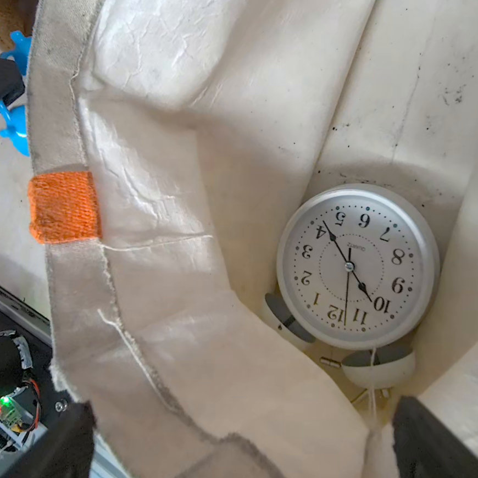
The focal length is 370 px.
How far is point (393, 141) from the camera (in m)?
0.29
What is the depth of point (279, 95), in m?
0.28
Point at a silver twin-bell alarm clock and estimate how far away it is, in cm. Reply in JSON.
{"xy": [357, 265], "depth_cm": 25.4}
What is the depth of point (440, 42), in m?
0.28
